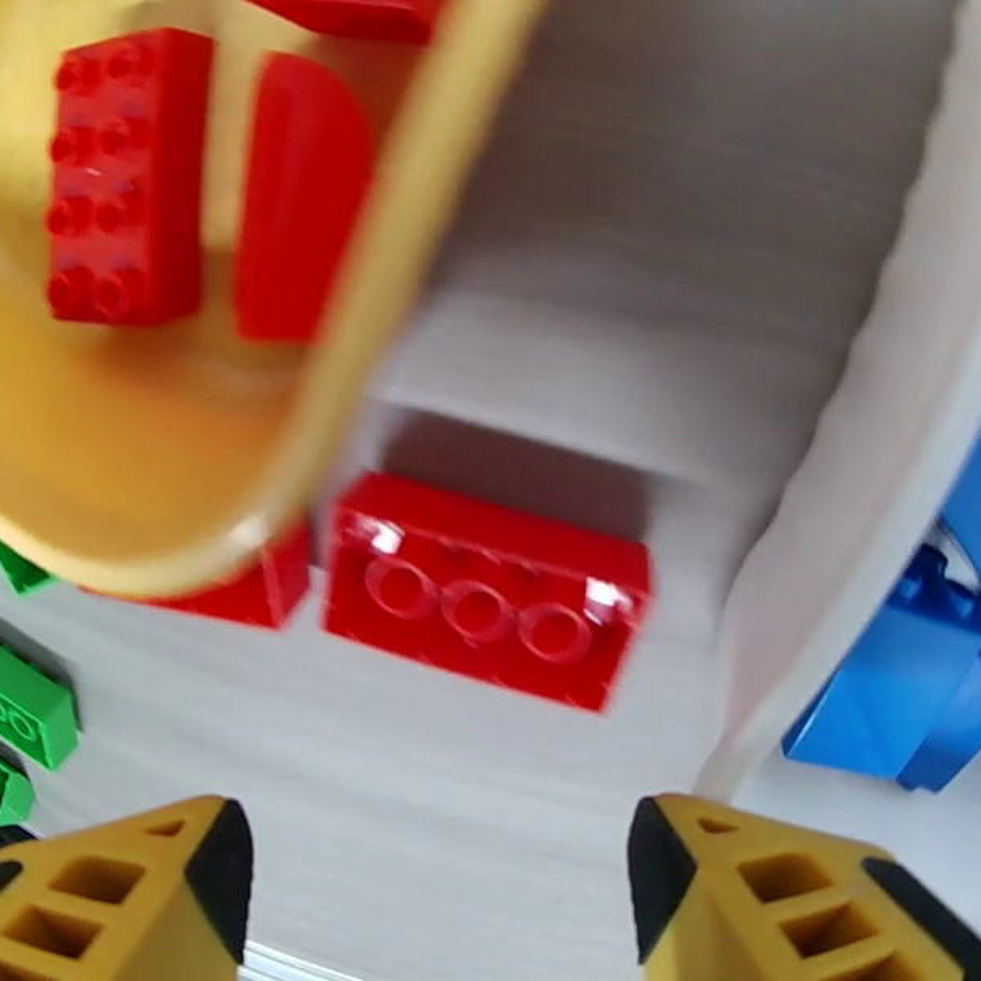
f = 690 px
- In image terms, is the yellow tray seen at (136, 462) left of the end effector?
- yes
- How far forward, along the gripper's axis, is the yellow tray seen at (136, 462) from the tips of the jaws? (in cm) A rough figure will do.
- around 5 centimetres
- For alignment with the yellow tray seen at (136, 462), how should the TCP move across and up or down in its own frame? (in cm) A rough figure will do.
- left: 6 centimetres, up: 4 centimetres
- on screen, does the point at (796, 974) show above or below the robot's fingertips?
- below
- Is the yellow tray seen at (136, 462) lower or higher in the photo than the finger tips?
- higher
